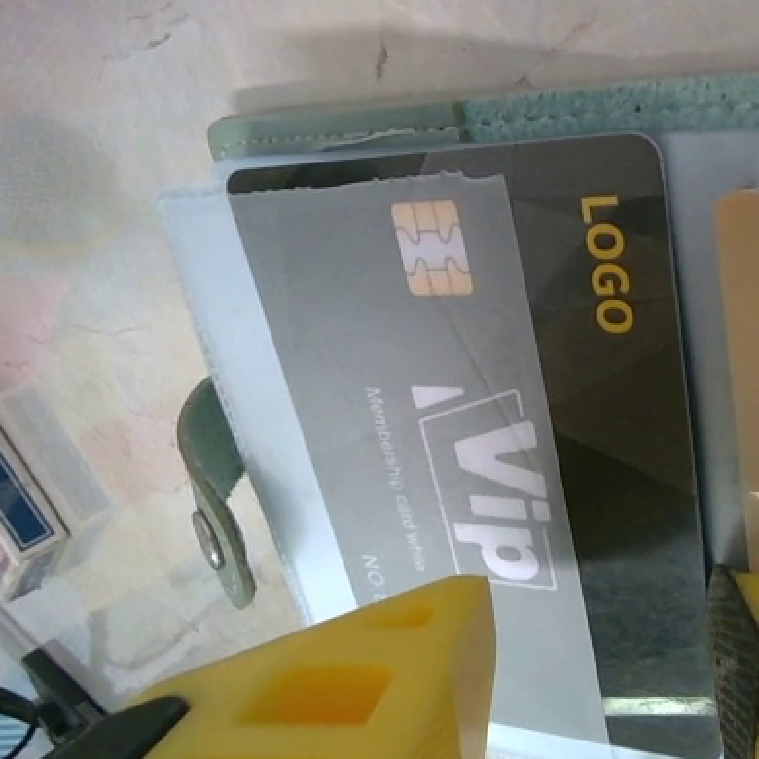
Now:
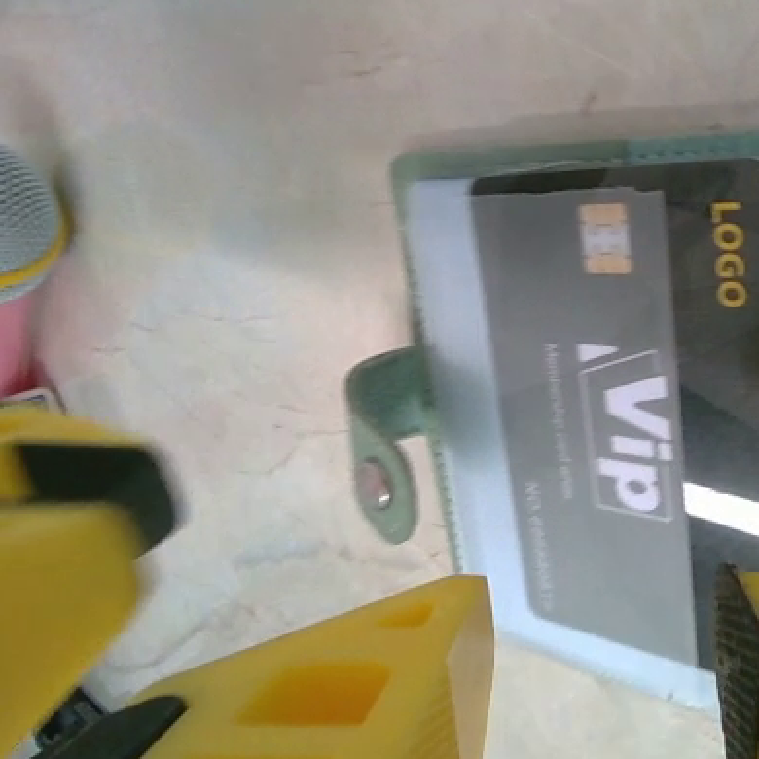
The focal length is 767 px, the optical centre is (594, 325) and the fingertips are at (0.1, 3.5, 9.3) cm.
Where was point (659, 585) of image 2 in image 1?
[554, 658]
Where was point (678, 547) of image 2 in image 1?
[571, 618]
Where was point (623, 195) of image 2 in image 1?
[451, 187]
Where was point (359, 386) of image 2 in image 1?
[188, 422]
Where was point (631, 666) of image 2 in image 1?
[529, 746]
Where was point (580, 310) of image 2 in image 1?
[408, 343]
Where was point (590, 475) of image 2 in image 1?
[446, 543]
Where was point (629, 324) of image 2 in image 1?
[477, 358]
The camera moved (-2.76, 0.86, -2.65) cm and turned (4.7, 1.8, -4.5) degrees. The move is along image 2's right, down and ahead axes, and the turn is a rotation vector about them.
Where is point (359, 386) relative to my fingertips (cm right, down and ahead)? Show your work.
Same point in image 1: (188, 422)
Lens distortion: small
Without the rotation = (188, 422) rotated by (-4.7, -1.8, 4.5) degrees = (142, 455)
Shift in x = 142 - 359 = -217 px
Pixels from centre = 142 - 594 = -452 px
Depth = (focal length * move right - pixels from centre * move ahead) / shift = (767 * (-2.76) - (-452) * (-2.65)) / (-217) = (-2116.92 - 1197.8) / (-217) = -3314.72 / (-217) = 15.3 cm
Right of the camera = (x - centre x) * depth / focal length = (359 - 594) * 15.3 / 767 = -4.7 cm
Down from the camera = (y - centre y) * depth / focal length = (386 - 325) * 15.3 / 767 = 1.2 cm
From the fingertips = (right, down, depth) - fingertips = (-4.7, 1.2, 15.3) - (0.1, 3.5, 9.3) = (-4.8, -2.3, 6.0) cm
Between the fingers? no
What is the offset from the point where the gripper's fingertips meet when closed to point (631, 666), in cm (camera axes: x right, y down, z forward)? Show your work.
Same point in image 1: (529, 746)
Lens distortion: small
Without the rotation = (529, 746) rotated by (-4.7, -1.8, 4.5) degrees = (464, 826)
Shift in x = 464 - 631 = -167 px
Pixels from centre = 464 - 594 = -130 px
Depth = (focal length * move right - pixels from centre * move ahead) / shift = (767 * (-2.76) - (-130) * (-2.65)) / (-167) = (-2116.92 - 344.5) / (-167) = -2461.42 / (-167) = 14.7 cm
Right of the camera = (x - centre x) * depth / focal length = (631 - 594) * 14.7 / 767 = 0.7 cm
Down from the camera = (y - centre y) * depth / focal length = (666 - 325) * 14.7 / 767 = 6.5 cm
From the fingertips = (right, down, depth) - fingertips = (0.7, 6.5, 14.7) - (0.1, 3.5, 9.3) = (0.6, 3.0, 5.4) cm
Between the fingers? no
